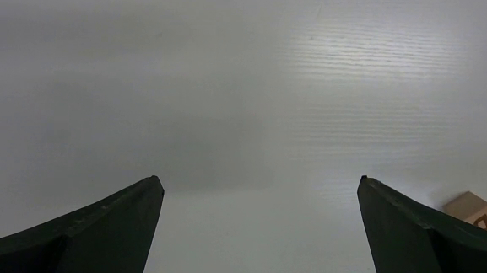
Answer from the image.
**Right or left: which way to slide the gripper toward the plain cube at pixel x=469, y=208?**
Right

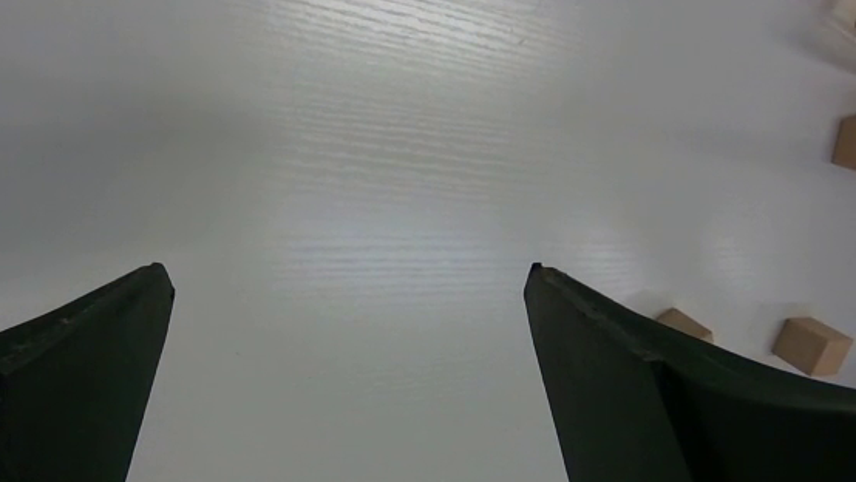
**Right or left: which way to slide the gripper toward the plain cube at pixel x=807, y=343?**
Right

